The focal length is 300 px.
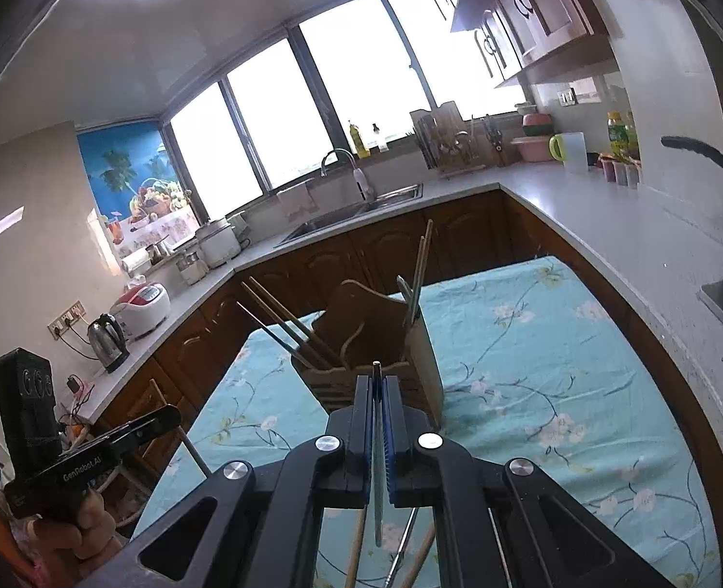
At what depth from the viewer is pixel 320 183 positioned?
1823mm

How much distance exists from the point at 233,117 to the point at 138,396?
6.491 ft

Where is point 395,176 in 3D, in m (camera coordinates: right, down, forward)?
(0.201, -0.716, 1.704)

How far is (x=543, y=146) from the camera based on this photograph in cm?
114.9

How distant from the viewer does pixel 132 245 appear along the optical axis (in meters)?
1.57

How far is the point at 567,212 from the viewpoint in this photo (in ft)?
1.93

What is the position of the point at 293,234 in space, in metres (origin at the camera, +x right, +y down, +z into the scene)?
(-0.403, -0.354, 1.728)

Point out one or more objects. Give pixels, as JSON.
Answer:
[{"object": "thin metal utensil", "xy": [378, 498]}, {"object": "counter", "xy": [633, 246]}]

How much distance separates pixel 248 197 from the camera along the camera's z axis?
7.005 feet

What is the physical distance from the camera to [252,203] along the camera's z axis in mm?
2062

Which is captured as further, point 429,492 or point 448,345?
point 448,345

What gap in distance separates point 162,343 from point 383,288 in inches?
42.03

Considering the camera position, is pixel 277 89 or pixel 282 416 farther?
pixel 277 89

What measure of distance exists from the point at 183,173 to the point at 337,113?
4.594 ft

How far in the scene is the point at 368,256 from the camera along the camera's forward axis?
55.05 inches

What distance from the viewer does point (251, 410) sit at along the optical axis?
0.49 metres

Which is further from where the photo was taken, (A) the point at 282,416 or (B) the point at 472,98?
(B) the point at 472,98

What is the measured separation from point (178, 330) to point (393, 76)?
1905 millimetres
